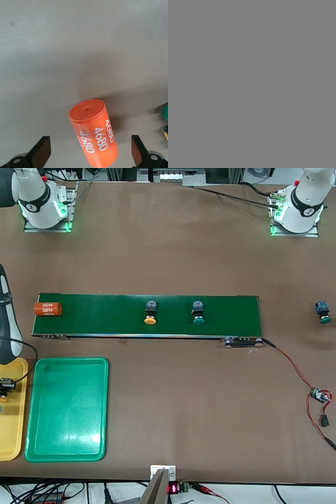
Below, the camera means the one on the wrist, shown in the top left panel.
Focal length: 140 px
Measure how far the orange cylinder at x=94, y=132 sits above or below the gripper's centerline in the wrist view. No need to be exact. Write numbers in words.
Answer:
Up by one centimetre
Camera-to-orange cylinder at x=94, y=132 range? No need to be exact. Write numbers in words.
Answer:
Sixteen centimetres
